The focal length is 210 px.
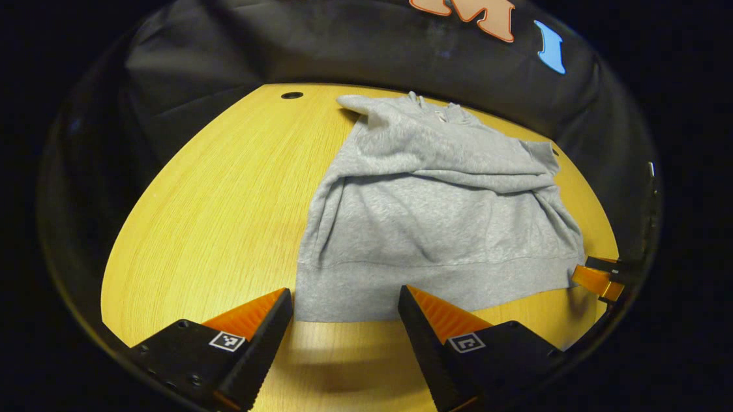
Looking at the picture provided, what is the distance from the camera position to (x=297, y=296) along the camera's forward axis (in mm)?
138

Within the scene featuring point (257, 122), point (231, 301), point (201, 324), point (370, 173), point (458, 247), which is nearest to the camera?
point (201, 324)

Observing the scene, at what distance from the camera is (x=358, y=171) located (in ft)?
0.68

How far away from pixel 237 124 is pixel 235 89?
0.27 meters

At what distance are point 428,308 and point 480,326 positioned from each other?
0.04m

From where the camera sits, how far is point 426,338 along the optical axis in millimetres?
79

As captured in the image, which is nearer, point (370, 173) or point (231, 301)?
point (231, 301)

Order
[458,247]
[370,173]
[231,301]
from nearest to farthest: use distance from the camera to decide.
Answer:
[231,301], [458,247], [370,173]

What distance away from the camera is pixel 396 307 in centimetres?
14.2

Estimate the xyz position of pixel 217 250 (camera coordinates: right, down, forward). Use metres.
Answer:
(-0.136, 0.047, 0.153)

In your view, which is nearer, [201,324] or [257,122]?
[201,324]

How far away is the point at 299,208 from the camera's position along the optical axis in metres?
0.20

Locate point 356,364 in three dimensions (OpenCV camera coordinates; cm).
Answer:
(-0.4, 13.0, 10.9)

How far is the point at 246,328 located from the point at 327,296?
0.07m

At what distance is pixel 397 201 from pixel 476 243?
95 millimetres

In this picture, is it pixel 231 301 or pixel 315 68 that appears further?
pixel 315 68

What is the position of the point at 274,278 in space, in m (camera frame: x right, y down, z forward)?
(-0.074, 0.068, 0.149)

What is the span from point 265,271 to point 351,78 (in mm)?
549

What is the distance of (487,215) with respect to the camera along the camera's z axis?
203 mm

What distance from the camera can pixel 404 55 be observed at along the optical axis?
1.285 feet

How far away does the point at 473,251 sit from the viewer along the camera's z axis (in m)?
0.18

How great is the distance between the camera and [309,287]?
0.14m

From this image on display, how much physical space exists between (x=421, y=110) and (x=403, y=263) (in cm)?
38.1
